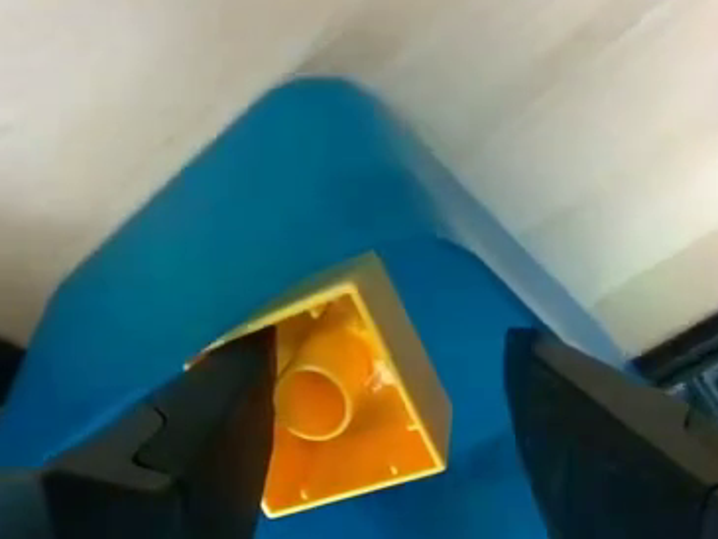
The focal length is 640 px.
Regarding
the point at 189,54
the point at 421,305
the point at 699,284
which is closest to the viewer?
the point at 189,54

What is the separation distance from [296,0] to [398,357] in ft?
0.253

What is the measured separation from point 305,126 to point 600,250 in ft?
0.370

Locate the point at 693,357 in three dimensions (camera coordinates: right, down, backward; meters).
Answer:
(0.124, 0.032, -0.246)

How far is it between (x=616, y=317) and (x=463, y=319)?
6.0cm

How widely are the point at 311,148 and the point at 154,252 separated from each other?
0.136ft

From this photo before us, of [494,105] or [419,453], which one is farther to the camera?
[494,105]

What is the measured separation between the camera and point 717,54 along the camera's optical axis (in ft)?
0.519

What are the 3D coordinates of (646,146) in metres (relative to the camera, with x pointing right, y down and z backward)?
(0.077, -0.033, -0.175)

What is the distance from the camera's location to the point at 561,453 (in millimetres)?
87

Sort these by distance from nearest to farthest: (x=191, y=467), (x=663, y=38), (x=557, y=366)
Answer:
(x=191, y=467) < (x=557, y=366) < (x=663, y=38)

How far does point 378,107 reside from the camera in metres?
0.145

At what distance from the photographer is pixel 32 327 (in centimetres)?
17.5

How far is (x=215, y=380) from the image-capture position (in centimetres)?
8.1

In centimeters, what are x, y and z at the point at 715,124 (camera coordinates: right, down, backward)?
(9.5, -3.9, -17.4)

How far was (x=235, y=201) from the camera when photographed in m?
0.126

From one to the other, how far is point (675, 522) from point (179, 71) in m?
0.118

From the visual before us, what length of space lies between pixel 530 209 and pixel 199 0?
0.106 meters

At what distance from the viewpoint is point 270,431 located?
0.317 feet

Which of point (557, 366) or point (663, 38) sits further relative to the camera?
point (663, 38)

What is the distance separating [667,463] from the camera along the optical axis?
65mm

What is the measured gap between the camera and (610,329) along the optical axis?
23.3 centimetres

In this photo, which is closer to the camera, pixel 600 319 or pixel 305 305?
pixel 305 305
